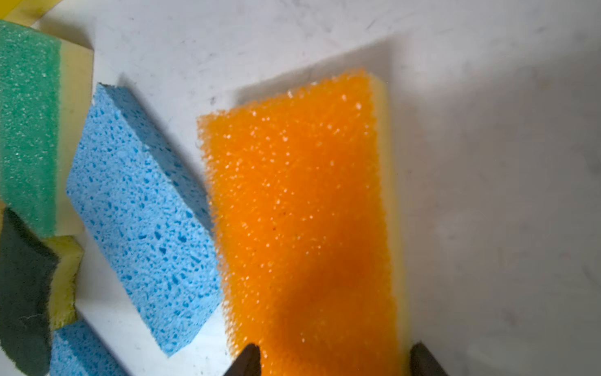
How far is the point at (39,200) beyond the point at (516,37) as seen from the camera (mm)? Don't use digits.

One hundred twenty-seven millimetres

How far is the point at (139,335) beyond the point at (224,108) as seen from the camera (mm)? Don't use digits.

Sixty millimetres

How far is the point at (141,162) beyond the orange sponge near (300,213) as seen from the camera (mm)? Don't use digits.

Fifty-two millimetres

